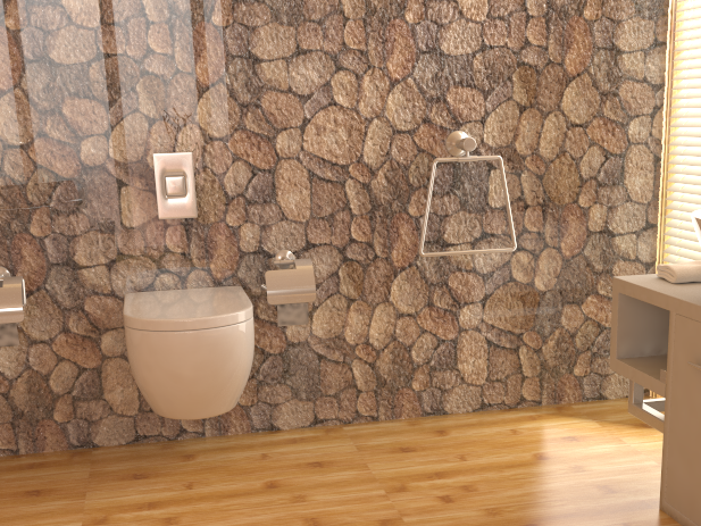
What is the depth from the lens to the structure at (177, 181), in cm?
311.7
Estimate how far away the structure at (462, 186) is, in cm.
325.2
